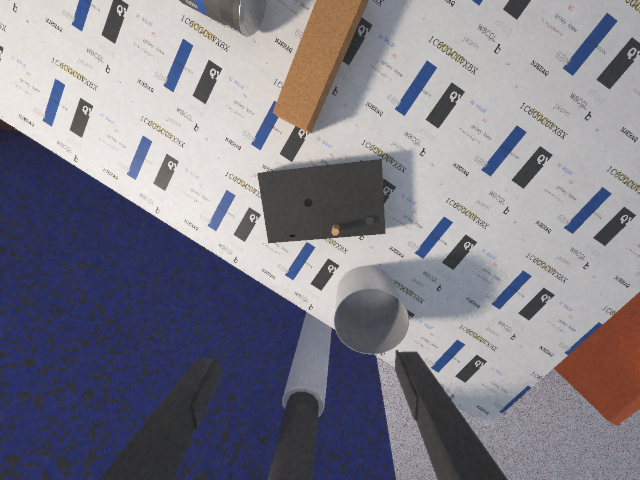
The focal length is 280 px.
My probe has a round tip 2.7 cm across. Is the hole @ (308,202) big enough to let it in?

No.

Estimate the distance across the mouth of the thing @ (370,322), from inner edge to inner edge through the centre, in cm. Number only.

11.2

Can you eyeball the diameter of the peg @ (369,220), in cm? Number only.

1.3

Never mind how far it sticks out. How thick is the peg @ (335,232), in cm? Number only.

1.1

